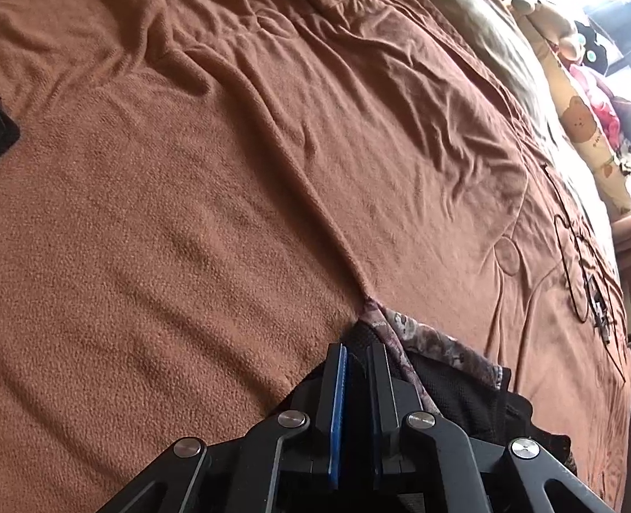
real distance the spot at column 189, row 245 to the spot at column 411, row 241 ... 189 millimeters
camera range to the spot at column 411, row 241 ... 286 millimeters
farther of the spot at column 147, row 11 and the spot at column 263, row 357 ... The spot at column 147, row 11
